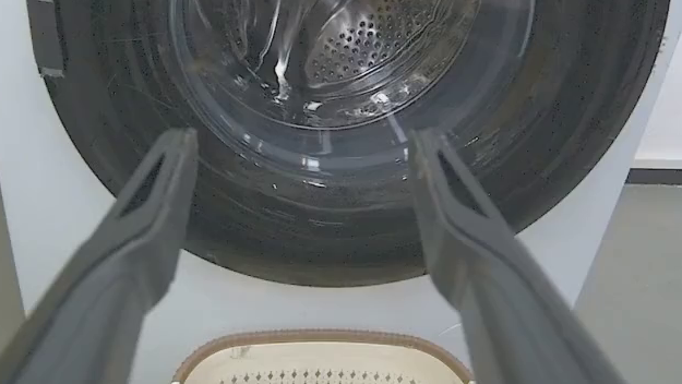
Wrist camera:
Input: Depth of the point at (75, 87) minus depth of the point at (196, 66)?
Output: Estimated -6.6 cm.
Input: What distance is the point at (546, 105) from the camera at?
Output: It's roughly 48.8 cm from the lens.
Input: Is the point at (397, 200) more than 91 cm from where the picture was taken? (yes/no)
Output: No.
